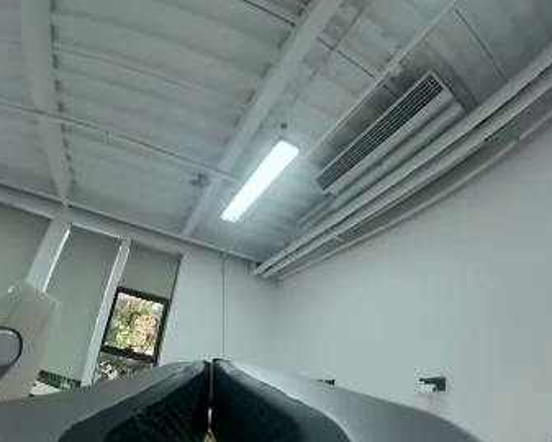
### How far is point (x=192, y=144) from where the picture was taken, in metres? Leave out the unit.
2.460

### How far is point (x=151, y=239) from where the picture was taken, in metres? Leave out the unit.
3.603

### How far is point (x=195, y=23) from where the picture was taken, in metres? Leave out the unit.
1.508

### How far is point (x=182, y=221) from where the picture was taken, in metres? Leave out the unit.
3.684

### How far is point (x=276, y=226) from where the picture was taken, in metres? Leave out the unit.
3.732

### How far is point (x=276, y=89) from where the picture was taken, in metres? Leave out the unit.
1.786

